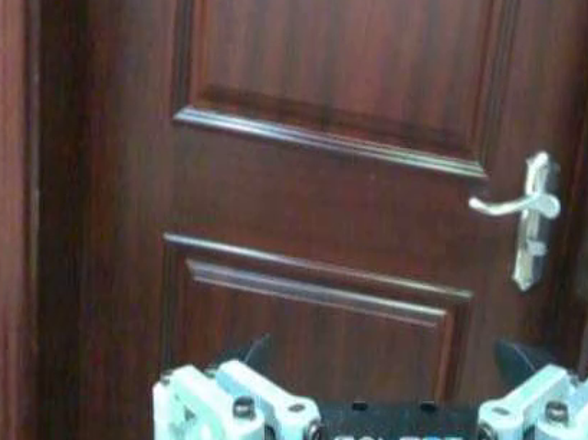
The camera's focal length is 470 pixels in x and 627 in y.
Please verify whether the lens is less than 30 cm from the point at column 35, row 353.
no
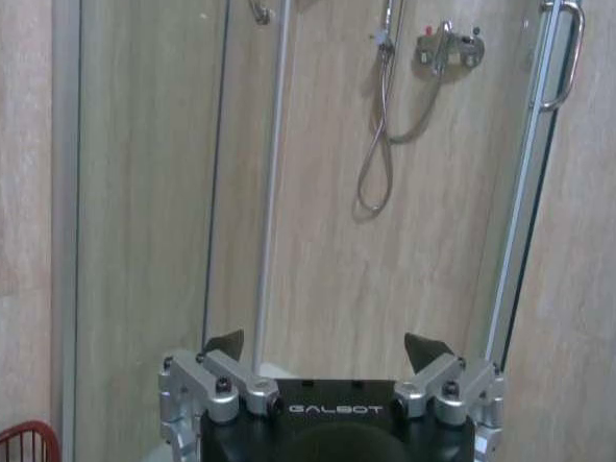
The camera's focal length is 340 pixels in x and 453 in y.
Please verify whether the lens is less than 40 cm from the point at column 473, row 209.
no
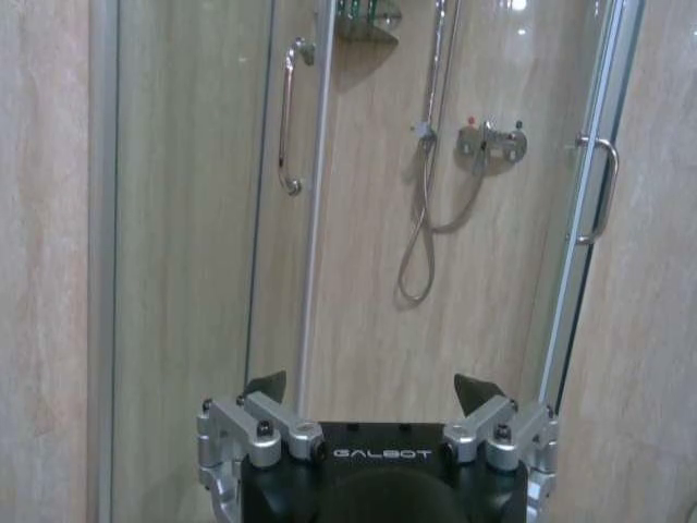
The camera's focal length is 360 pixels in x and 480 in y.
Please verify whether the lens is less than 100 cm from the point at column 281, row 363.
yes
